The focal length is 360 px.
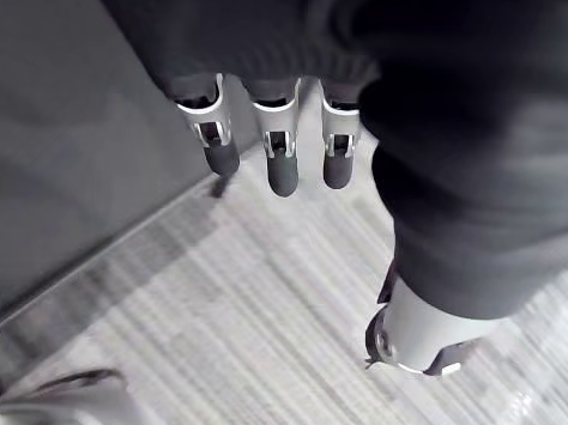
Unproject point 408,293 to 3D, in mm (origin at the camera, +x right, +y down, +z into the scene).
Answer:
(30, 20, 84)

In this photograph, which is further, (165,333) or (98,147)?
(165,333)

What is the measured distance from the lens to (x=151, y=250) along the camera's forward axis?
55.1 cm

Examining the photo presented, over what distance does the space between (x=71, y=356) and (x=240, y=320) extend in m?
0.219

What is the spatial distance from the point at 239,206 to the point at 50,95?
0.458m

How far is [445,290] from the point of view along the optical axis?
74mm

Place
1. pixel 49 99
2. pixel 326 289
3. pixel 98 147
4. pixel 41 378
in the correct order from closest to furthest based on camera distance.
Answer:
pixel 49 99 → pixel 98 147 → pixel 41 378 → pixel 326 289

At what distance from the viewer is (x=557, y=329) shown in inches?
26.46

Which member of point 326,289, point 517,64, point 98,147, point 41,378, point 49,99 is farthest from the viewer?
point 326,289

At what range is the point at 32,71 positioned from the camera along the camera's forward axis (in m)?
0.134

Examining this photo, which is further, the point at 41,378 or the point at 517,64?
the point at 41,378

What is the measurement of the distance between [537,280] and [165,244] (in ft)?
1.777

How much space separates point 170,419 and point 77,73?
0.477 metres

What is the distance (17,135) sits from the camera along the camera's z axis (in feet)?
0.502

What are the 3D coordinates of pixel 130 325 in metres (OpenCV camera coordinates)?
(-0.210, 0.156, 0.512)

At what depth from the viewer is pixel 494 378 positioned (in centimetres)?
60.6

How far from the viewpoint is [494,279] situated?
0.068 m

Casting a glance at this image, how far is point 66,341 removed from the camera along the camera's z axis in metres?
0.490

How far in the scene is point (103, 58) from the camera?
5.98 inches

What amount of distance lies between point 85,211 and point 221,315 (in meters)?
0.335

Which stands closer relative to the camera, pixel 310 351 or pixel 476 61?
pixel 476 61

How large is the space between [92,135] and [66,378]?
42.6cm

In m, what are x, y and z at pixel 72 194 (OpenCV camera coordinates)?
(-0.117, -0.009, 0.217)
